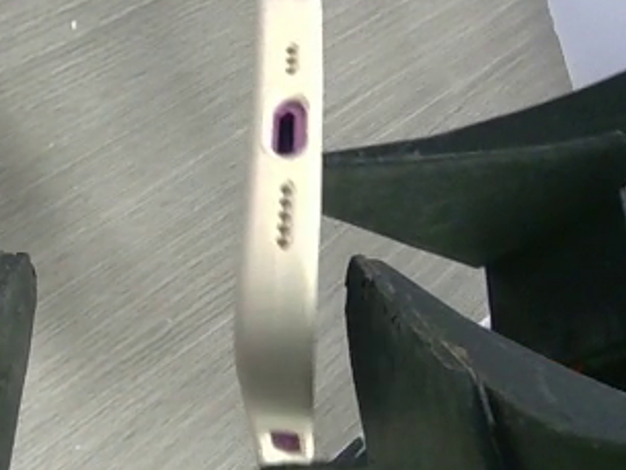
**What's the z-distance of the surface at [561, 370] from the camera (m)? Digits only.**
0.096

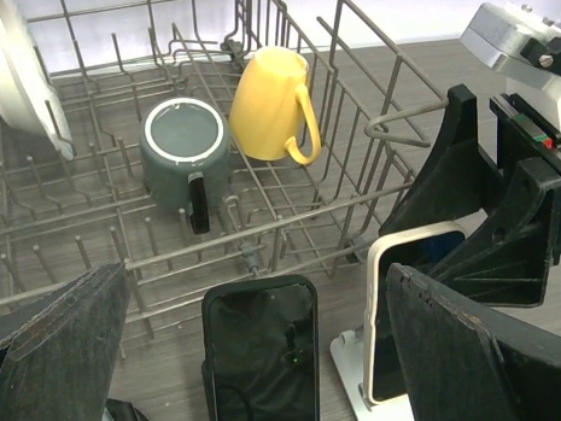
**What's the z-distance of the surface at [203, 88] from the camera (m)? Digits only.**
0.640

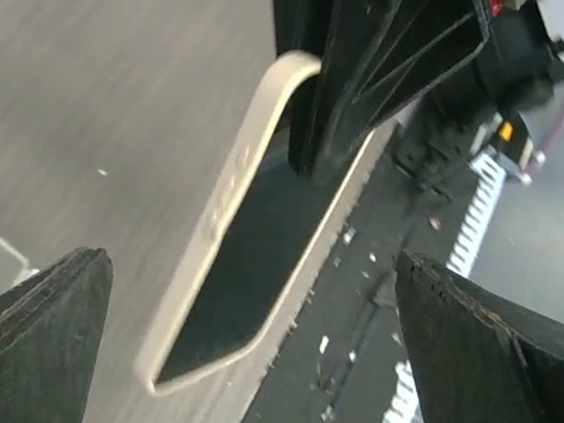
**What's the z-distance of the surface at [81, 99] from the camera (m)? Digits only.**
0.429

